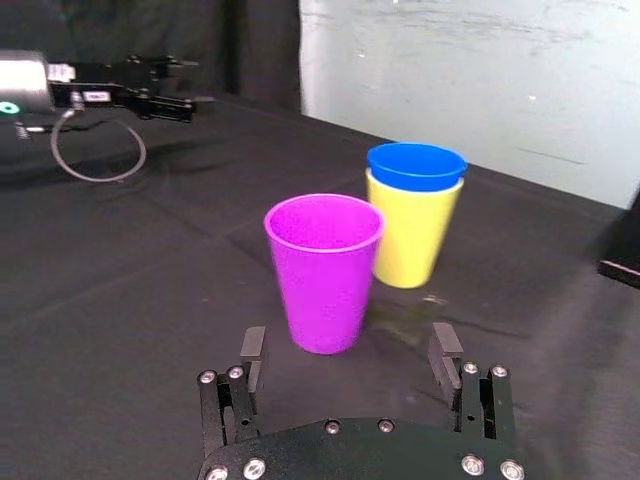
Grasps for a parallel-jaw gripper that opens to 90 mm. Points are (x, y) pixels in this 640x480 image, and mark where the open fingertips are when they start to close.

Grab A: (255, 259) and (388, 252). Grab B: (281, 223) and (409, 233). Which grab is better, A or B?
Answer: A

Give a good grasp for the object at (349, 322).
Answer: [[250, 263], [399, 265]]

